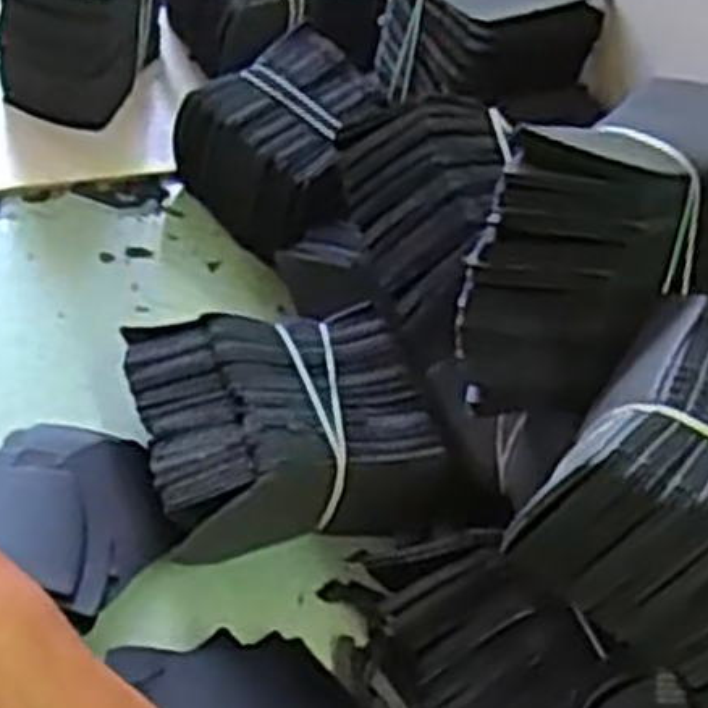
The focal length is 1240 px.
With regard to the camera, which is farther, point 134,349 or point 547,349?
point 134,349

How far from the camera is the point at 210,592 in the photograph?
64.0 cm

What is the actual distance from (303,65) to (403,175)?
6.45 inches

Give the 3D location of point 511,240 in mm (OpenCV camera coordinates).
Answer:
(66, -48, 551)

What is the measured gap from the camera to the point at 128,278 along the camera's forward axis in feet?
2.579

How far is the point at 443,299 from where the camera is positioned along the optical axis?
2.149ft

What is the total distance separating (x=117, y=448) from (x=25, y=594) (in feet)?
1.159

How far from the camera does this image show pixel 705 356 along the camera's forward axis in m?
0.501

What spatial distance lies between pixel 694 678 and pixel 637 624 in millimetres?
28

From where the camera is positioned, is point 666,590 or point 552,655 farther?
point 552,655

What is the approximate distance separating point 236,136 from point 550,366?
11.42 inches

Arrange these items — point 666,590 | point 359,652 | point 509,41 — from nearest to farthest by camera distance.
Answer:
point 666,590 → point 359,652 → point 509,41

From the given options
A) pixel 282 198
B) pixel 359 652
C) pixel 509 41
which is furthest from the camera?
pixel 282 198

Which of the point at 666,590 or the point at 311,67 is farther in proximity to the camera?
the point at 311,67

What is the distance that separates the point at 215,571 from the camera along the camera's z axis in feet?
2.133

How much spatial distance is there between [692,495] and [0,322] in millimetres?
452

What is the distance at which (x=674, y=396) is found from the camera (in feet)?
1.584

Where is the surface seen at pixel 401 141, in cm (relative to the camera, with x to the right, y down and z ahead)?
(2.4, -11.3, 69.0)

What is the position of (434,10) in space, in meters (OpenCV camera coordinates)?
(0.042, -0.189, 0.722)

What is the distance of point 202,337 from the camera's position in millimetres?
660

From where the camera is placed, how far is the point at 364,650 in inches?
24.87

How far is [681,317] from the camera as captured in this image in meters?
0.521

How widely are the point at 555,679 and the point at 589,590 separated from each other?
0.089 meters
